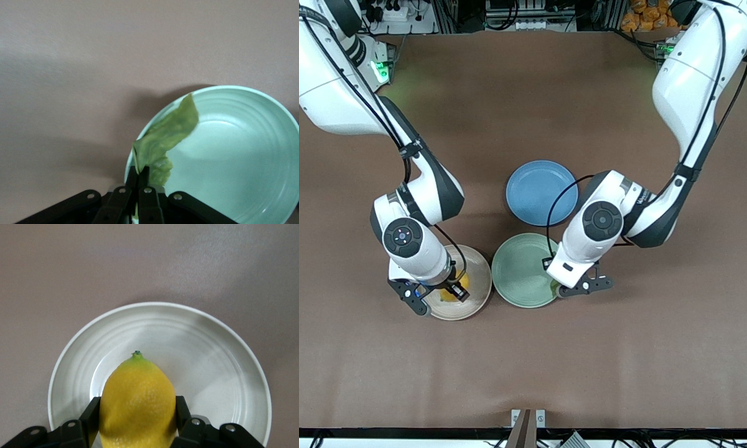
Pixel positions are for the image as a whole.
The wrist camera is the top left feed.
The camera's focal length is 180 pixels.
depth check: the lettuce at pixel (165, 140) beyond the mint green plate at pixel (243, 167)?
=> no
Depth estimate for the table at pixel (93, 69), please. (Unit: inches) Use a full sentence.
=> The table at pixel (93, 69) sits 7 inches from the camera.
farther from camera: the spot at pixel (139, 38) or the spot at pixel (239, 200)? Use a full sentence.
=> Comparing how far the spot at pixel (139, 38) and the spot at pixel (239, 200) are from the camera, the farther is the spot at pixel (239, 200).
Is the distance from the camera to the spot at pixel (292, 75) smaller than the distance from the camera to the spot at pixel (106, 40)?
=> no
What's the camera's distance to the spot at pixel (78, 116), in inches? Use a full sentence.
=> From the lens, the spot at pixel (78, 116) is about 7 inches away.
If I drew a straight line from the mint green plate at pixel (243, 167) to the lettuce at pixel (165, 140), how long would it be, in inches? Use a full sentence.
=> The Euclidean distance from the mint green plate at pixel (243, 167) to the lettuce at pixel (165, 140) measures 4 inches.
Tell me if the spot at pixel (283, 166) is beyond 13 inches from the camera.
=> no
